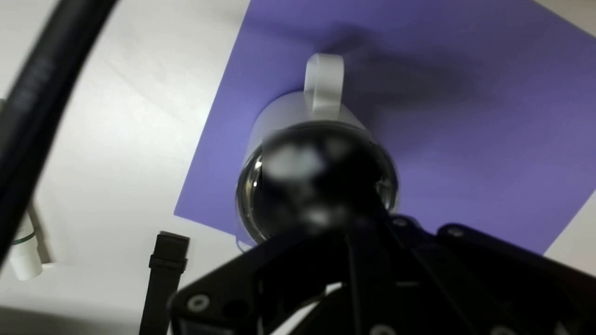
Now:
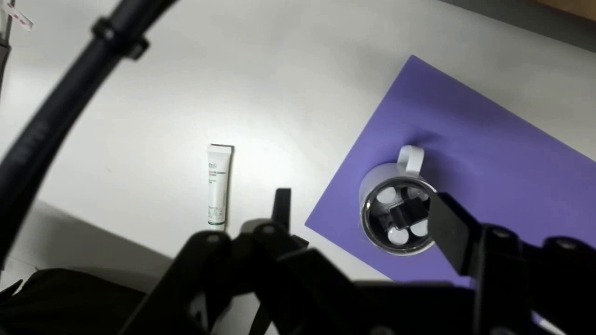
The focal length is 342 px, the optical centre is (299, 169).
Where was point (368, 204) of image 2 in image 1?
[248, 182]
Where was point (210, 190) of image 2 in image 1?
out of view
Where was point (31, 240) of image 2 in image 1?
out of view
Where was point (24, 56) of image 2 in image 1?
out of view
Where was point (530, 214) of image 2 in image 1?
[508, 143]
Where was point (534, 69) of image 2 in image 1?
out of view
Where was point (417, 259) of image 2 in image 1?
hidden
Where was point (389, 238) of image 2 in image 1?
hidden
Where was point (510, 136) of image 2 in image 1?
[482, 20]
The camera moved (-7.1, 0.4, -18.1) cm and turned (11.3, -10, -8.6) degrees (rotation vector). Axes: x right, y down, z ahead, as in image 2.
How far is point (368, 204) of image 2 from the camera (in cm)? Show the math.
Same point in image 1: (248, 182)
Lens distortion: small
Without the rotation = (248, 182) rotated by (-11.3, 10, 8.6) degrees = (301, 247)
Parallax in x = 301 - 368 = -67 px
Pixels from centre = 301 - 299 = 2 px
Depth = (focal length * move right - pixels from centre * move ahead) / parallax = (342 * (-7.1) - 2 * (-18.1)) / (-67) = (-2428.2 - (-36.2)) / (-67) = -2392 / (-67) = 35.7 cm
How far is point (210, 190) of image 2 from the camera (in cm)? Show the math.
Same point in image 1: out of view, so can't triangulate
Depth ≈ 46.6 cm
